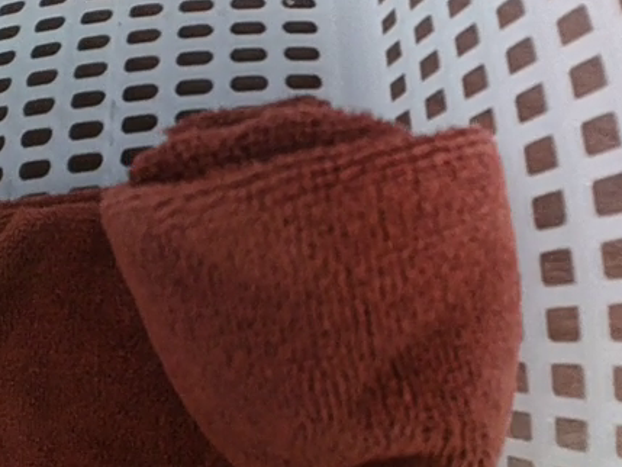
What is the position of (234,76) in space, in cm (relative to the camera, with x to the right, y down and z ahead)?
(-2.3, -4.6, 13.7)

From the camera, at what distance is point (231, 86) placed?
0.449 feet

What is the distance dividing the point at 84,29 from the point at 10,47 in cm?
2.6

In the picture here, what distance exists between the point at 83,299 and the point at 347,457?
0.268 ft

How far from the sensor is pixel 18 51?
130mm

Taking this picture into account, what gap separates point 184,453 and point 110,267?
5.0cm

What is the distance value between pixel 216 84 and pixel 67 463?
4.40 inches

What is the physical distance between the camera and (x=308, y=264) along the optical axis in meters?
0.071

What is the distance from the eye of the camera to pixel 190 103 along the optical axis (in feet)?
0.440

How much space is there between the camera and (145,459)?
11.2 centimetres

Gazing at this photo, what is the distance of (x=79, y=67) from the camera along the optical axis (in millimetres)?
132

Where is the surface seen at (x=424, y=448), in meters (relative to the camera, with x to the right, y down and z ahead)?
(0.016, 0.032, 0.067)

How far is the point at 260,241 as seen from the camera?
2.85 inches

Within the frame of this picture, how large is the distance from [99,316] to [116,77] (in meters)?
0.068

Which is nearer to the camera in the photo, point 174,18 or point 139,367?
point 139,367

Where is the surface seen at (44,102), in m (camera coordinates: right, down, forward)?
(-0.080, -0.040, 0.129)

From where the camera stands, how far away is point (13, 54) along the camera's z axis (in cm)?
13.0

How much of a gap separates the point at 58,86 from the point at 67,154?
22 millimetres

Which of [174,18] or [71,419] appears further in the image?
[174,18]

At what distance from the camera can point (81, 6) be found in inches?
5.31
